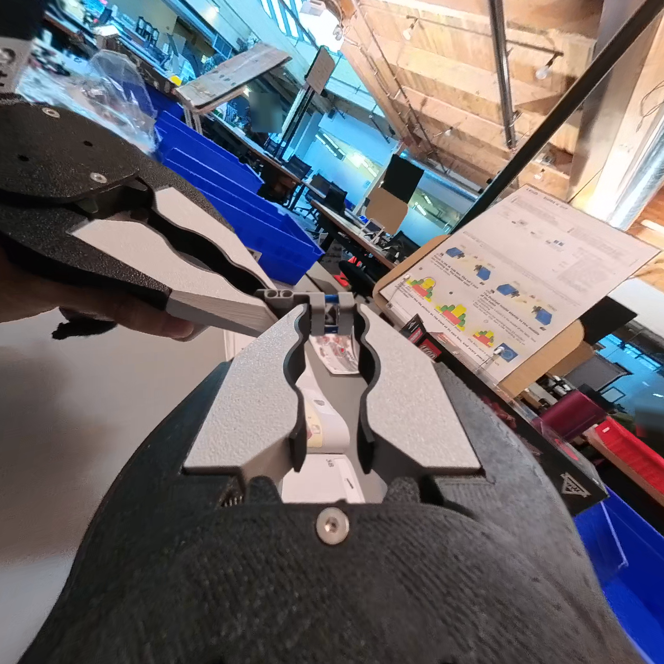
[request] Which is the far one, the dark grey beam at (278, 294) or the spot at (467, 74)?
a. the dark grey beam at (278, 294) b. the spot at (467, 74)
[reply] b.
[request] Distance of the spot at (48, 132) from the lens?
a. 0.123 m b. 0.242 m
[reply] a.
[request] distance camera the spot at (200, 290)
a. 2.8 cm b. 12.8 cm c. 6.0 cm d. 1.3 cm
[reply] b.
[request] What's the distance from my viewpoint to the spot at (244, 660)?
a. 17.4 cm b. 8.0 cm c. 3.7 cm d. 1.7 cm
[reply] c.
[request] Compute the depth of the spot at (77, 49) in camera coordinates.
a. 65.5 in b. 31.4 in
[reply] a.
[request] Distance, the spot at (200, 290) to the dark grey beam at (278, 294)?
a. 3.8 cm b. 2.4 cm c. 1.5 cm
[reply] a.
